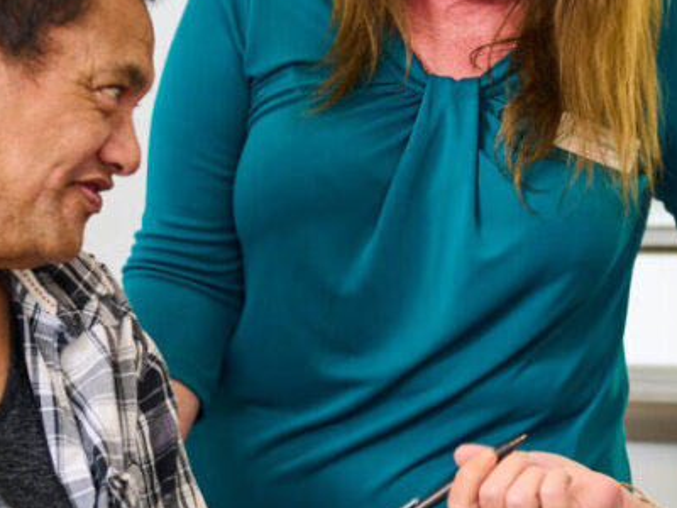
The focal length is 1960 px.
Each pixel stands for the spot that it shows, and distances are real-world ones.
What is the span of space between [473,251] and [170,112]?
1.09 feet

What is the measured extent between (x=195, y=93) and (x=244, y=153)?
8 cm

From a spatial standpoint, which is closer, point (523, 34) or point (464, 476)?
point (464, 476)

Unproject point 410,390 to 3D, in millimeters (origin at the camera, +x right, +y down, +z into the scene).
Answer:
(70, 131, 1889)

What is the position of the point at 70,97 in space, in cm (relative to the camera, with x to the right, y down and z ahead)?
(-20, -12, 150)

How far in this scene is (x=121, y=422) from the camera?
1.63 meters

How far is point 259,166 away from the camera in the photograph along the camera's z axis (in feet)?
6.20

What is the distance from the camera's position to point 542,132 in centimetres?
188

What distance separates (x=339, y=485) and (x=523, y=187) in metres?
0.34

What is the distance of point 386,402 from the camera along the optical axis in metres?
1.89

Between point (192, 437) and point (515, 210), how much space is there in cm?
41

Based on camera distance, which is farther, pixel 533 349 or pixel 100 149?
pixel 533 349

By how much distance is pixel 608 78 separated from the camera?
6.23ft

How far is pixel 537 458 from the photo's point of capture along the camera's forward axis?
1.55 m

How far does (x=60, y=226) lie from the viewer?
1.52m

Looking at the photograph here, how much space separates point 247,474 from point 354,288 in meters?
0.22

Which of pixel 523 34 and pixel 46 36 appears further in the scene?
pixel 523 34

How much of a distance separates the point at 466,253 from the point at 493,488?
16.1 inches

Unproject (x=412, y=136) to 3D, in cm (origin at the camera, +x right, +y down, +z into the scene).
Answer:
(7, -11, 188)

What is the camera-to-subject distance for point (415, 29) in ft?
6.37

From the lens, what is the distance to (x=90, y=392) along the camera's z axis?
5.29 feet
